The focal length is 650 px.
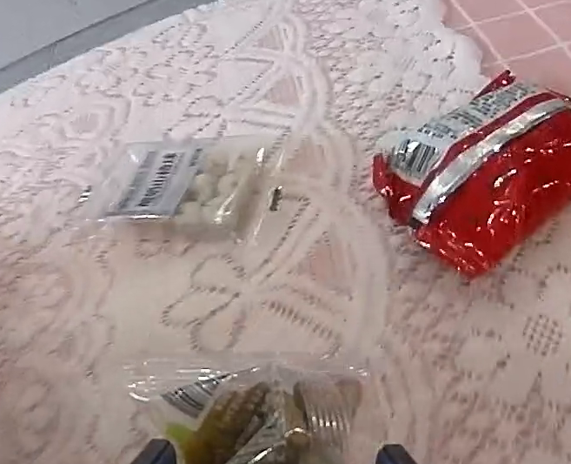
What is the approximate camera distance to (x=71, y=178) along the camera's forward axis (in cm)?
38.0

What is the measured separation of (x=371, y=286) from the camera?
0.26 metres

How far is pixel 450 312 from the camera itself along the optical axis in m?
0.24

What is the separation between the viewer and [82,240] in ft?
1.10

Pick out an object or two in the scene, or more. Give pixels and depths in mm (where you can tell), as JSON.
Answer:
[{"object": "lace cloth", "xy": [288, 83]}, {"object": "red snack bag", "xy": [496, 177], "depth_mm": 238}]

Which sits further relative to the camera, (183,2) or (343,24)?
(183,2)

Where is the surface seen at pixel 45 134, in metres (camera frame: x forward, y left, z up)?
(0.431, 0.166, 0.071)

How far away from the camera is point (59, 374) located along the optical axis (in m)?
0.28

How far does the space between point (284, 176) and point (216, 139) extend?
0.04 meters

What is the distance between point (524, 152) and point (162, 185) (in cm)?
17.0

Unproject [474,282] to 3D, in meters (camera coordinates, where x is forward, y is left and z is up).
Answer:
(0.245, -0.073, -0.019)

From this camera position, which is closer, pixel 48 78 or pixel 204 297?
pixel 204 297

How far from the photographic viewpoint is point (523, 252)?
247 millimetres

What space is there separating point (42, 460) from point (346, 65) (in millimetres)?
267

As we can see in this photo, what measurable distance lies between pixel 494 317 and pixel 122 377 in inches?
6.03

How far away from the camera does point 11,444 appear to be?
0.26 m

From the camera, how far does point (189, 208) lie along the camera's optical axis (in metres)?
0.30
